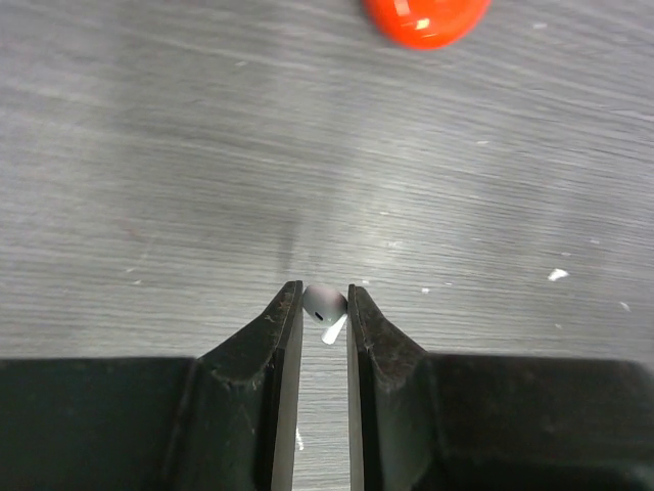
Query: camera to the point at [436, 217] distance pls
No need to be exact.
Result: About 0.19 metres
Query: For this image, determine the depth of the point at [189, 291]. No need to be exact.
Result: About 0.18 metres
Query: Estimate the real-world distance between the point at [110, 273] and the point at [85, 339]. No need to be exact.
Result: About 0.03 metres
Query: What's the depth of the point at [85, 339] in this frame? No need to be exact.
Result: About 0.18 metres
